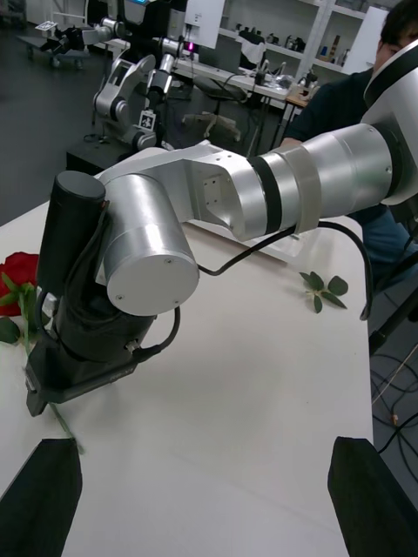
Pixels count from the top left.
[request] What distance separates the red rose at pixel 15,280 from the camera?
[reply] 48.2 cm.
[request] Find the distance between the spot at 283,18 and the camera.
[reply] 460.7 cm.
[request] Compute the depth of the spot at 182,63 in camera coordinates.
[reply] 262.0 cm.
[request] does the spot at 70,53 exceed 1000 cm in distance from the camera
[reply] No.
